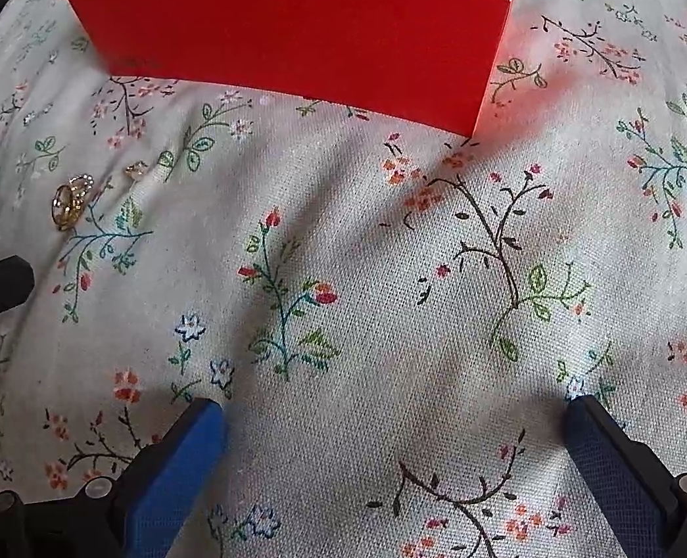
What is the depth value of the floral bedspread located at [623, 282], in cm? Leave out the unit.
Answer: 10.3
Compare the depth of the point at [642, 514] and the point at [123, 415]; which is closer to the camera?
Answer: point at [642, 514]
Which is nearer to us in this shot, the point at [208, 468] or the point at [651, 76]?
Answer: point at [208, 468]
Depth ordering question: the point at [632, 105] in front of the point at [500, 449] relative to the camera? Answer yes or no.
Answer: no
